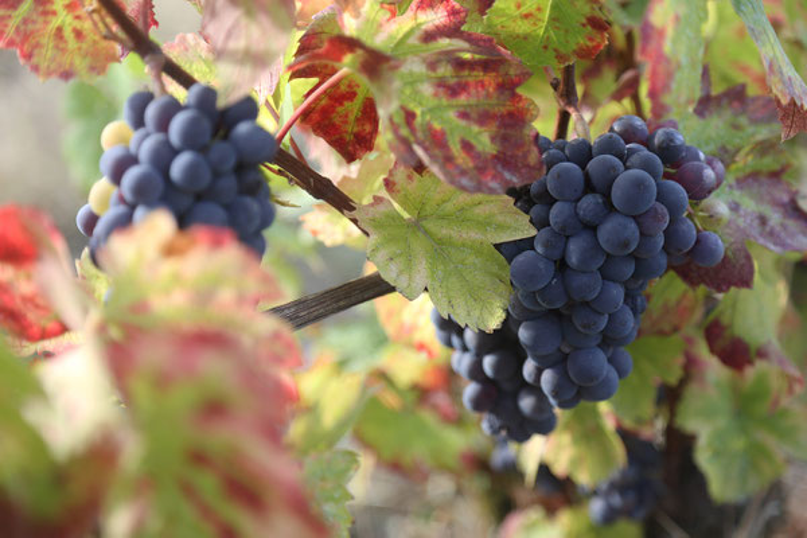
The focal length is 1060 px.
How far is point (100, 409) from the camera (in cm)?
29.7
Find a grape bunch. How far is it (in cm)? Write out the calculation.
Position in the image: (604, 250)
Edge pixels: (545, 390), (663, 127)
Apparent size = sqrt((663 - 545)**2 + (390 - 127)**2) = 288 px
Physical size ~ 11.7 cm
Depth = focal length * physical size / apparent size = 1060 * 11.7 / 288 = 43.1 cm
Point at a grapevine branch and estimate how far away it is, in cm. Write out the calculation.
Position in the image: (332, 300)
Edge pixels: (269, 311), (390, 284)
Apparent size = sqrt((390 - 269)**2 + (311 - 284)**2) = 124 px
Physical size ~ 5.1 cm
Depth = focal length * physical size / apparent size = 1060 * 5.1 / 124 = 43.6 cm
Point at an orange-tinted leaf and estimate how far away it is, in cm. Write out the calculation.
Position in the image: (466, 120)
Edge pixels: (394, 74), (541, 171)
Apparent size = sqrt((541 - 394)**2 + (171 - 74)**2) = 176 px
Physical size ~ 6.6 cm
Depth = focal length * physical size / apparent size = 1060 * 6.6 / 176 = 39.8 cm
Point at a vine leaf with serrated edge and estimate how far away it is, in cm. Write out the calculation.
Position in the image: (444, 245)
Edge pixels: (374, 197), (509, 295)
Apparent size = sqrt((509 - 374)**2 + (295 - 197)**2) = 167 px
Physical size ~ 6.8 cm
Depth = focal length * physical size / apparent size = 1060 * 6.8 / 167 = 43.2 cm
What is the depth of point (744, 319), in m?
0.55
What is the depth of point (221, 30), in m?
0.35
